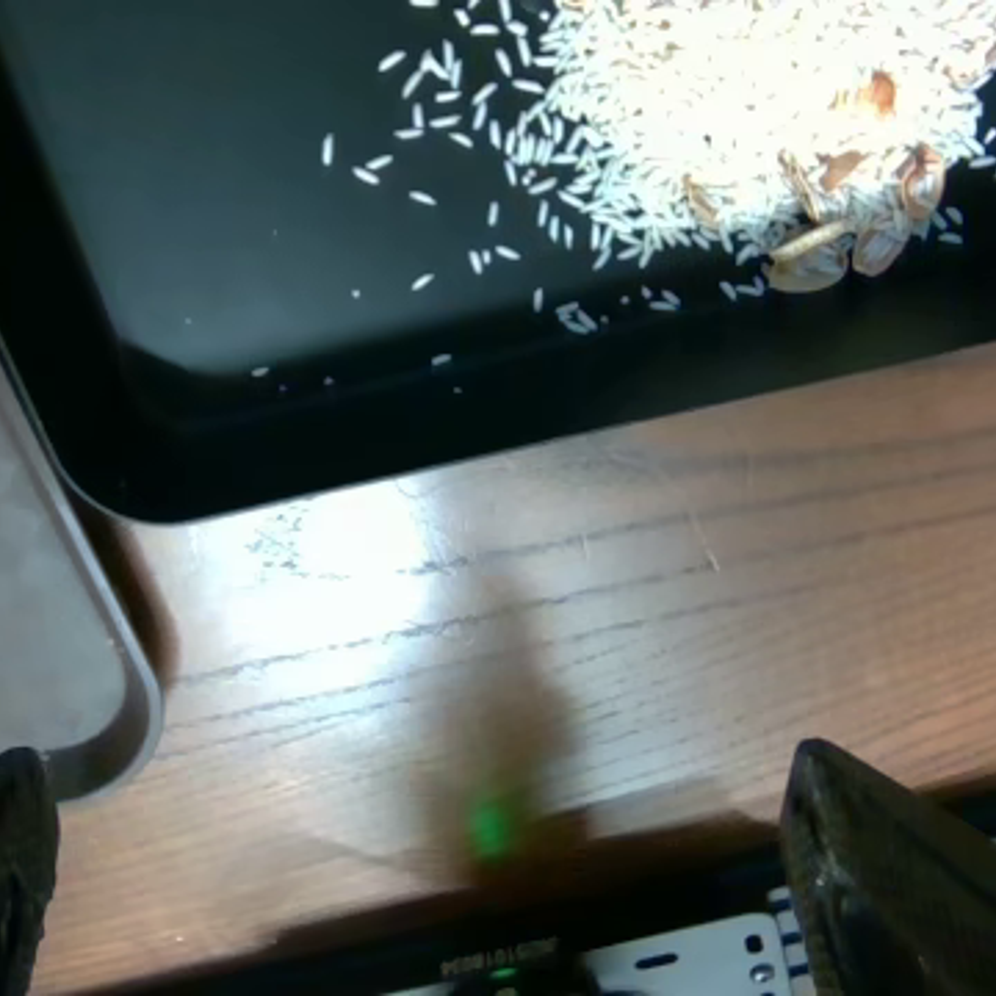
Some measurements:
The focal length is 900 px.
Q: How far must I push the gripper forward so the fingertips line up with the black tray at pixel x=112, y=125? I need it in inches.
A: 6.4 in.
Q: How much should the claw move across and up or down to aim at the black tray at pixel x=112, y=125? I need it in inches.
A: Left: 2.8 in, then up: 2.5 in.
